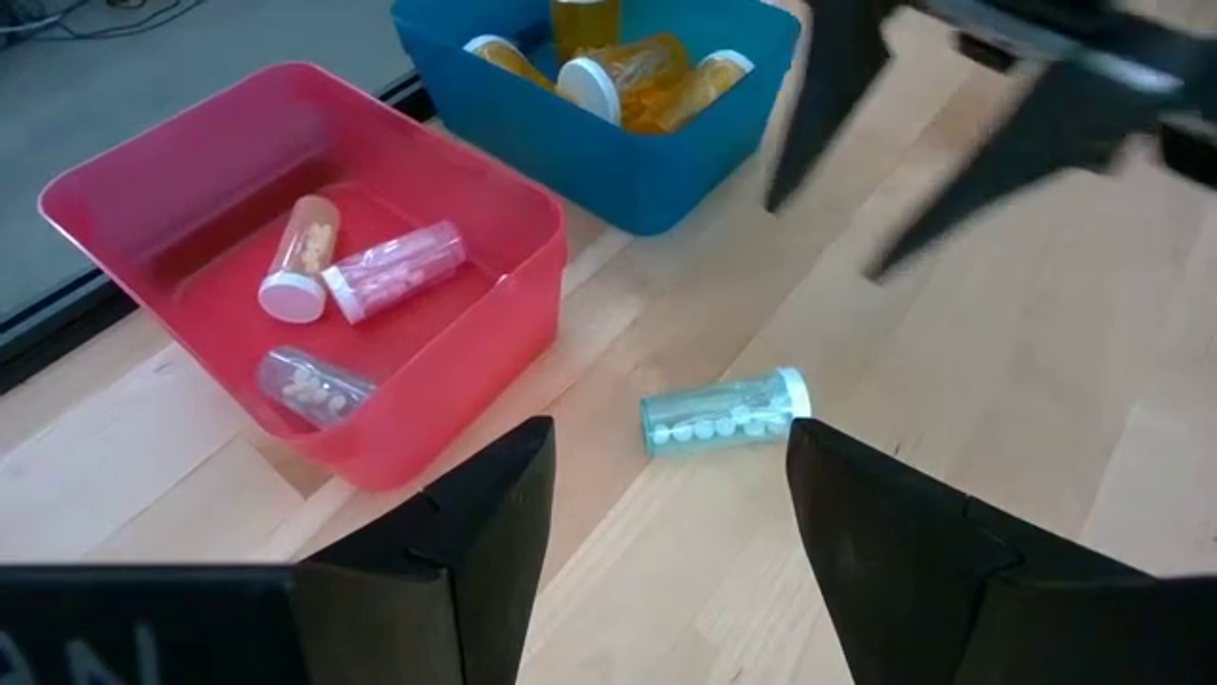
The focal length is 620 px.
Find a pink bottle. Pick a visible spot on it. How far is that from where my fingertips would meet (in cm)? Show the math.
Where the fingertips would meet: pixel (670, 457), depth ≈ 11.0 cm
Pink bottle: pixel (415, 259), depth ≈ 28.3 cm
Forward = object depth - fingertip depth = 28.3 - 11.0 = 17.3 cm
Right of the fingertips ≈ -10.1 cm
Down from the fingertips ≈ -6.0 cm
Distance = √(forward² + right² + down²) = √(17.3² + (-10.1)² + (-6.0)²) = 20.9 cm
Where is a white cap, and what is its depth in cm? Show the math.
Position in the image: (289, 292)
Opposite edges: (259, 296), (324, 296)
Apparent span = 324 - 259 = 65 px
Physical span ≈ 2.9 cm
Depth = focal length · physical span / apparent span = 620 · 2.9 / 65 = 27.7 cm
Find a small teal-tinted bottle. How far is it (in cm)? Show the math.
Position in the image: (733, 411)
Opposite edges: (643, 434), (808, 398)
Apparent span = √((808 - 643)² + (434 - 398)²) = 169 px
Physical span ≈ 6.6 cm
Depth = focal length · physical span / apparent span = 620 · 6.6 / 169 = 24.2 cm
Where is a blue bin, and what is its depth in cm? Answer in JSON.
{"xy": [636, 177], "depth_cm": 28.2}
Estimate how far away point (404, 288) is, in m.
0.28
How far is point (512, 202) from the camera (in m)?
0.25
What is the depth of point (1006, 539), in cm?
6.5
